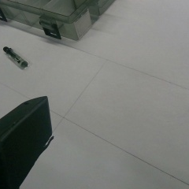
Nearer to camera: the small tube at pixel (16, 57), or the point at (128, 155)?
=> the point at (128, 155)
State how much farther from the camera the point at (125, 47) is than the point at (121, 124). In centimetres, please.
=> 5.6 centimetres
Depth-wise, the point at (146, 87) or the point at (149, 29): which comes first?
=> the point at (146, 87)
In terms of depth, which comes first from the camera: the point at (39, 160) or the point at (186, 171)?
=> the point at (186, 171)
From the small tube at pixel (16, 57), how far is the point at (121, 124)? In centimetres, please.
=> 17.6 centimetres
